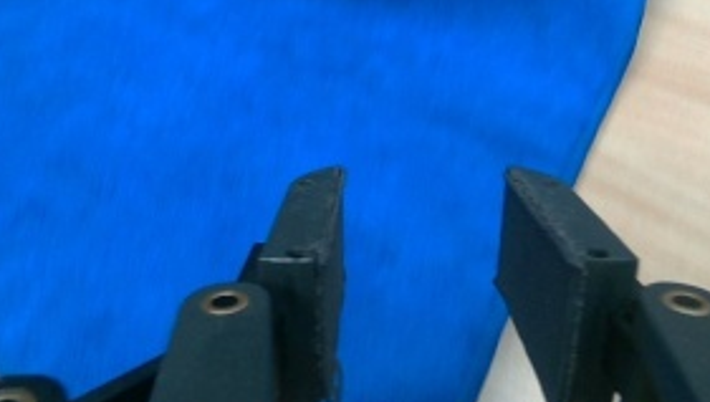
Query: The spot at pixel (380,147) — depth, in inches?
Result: About 7.8 inches.
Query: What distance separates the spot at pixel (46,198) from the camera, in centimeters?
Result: The camera is 19.8 centimeters from the spot at pixel (46,198).
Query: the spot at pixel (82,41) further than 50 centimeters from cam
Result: Nope
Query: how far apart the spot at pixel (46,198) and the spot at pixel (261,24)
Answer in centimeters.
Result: approx 11.1 centimeters
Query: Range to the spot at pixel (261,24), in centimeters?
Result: It's roughly 24.1 centimeters from the lens.
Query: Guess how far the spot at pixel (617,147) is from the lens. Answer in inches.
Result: It's roughly 7.6 inches from the lens.
